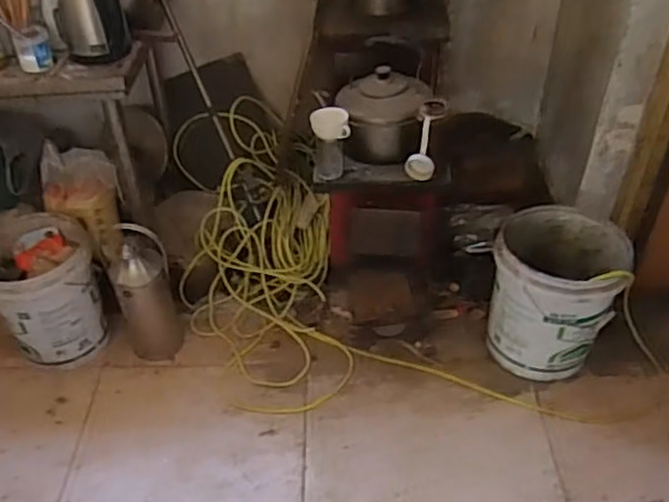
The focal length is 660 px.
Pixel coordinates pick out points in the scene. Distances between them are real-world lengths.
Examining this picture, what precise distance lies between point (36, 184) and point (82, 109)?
410mm

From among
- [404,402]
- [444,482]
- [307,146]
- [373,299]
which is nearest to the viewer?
[444,482]

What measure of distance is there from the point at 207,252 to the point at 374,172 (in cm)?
65.6

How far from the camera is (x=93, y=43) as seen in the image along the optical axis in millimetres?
1698

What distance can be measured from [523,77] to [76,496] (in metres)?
1.886

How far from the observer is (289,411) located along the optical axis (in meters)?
1.813

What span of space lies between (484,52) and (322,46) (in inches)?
24.37

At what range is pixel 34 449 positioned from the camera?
174.1 cm

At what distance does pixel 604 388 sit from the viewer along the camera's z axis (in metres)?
1.886

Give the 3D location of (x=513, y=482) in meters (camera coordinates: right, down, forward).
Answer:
(0.432, 0.562, 1.623)

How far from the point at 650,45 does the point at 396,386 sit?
3.465ft

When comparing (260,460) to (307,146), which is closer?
(260,460)

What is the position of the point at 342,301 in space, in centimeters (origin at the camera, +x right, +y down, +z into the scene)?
(2.5, 16.1, 211.9)

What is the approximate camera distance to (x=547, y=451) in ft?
5.530

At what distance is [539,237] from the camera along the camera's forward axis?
6.357 feet

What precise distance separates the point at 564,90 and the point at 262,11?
997mm

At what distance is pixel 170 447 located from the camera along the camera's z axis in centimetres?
175.3

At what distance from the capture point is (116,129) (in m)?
1.811

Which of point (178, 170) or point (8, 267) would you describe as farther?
point (178, 170)

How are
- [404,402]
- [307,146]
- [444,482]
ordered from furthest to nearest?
[307,146] → [404,402] → [444,482]

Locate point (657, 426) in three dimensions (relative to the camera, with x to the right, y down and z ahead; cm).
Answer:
(81.0, 44.3, 172.4)

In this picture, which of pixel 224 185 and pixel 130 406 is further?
pixel 224 185

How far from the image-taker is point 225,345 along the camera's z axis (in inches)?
80.21
